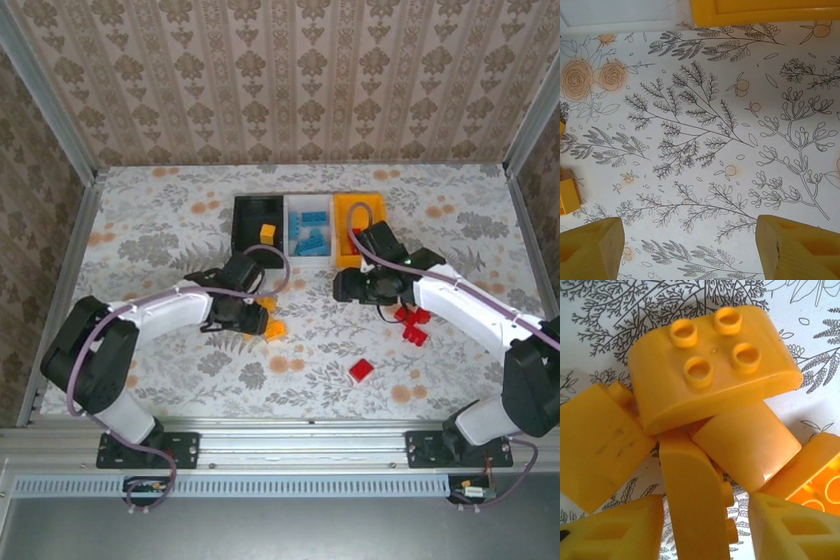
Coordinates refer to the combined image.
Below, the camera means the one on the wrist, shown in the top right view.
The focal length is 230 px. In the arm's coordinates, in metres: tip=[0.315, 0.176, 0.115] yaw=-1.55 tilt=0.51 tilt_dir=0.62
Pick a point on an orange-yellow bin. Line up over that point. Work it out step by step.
Orange-yellow bin: pixel (779, 11)
Where the gripper would land: (724, 178)
Error right in the image ~ 0.040 m
Error up in the image ~ 0.112 m
Image right, in the arm's axes = (cos(yaw), sin(yaw)) = (cos(-1.55), sin(-1.55)) = (0.021, -1.000)
Image up, in the arm's axes = (-sin(yaw), cos(yaw)) = (1.000, 0.021)
Move = error right * image right + error up * image up = 0.040 * (0.021, -1.000) + 0.112 * (1.000, 0.021) = (0.113, -0.038) m
New position = tip + move = (0.315, 0.176) + (0.113, -0.038) = (0.428, 0.138) m
Length of the move = sqrt(0.113**2 + (-0.038)**2) = 0.119 m
Lined up before the move (within 0.02 m)? 0.119 >= 0.02, so no
